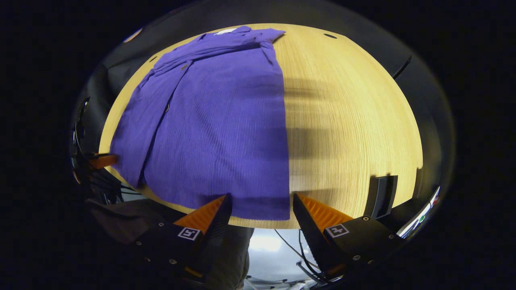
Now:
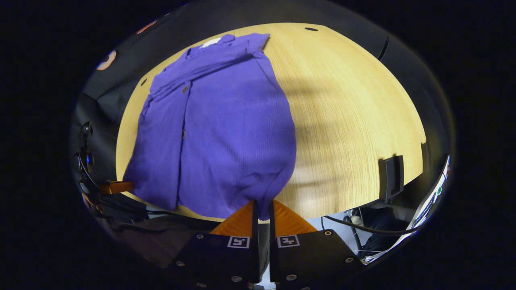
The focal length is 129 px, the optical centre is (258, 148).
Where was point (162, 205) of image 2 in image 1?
[130, 181]
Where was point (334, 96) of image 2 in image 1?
[335, 97]
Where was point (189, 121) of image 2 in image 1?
[176, 97]
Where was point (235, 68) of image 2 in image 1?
[240, 54]
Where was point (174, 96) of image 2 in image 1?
[172, 72]
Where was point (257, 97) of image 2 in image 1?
[251, 82]
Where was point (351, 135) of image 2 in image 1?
[346, 141]
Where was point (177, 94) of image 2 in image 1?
[176, 71]
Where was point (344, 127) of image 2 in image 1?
[340, 131]
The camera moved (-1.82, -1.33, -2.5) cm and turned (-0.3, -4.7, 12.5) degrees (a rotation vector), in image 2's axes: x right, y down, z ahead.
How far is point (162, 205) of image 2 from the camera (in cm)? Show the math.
In image 1: (130, 181)
Lens distortion: too large to triangulate
Estimated depth ≈ 17.9 cm
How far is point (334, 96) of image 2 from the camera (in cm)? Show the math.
In image 1: (335, 97)
Lens distortion: too large to triangulate
Estimated depth ≈ 16.3 cm
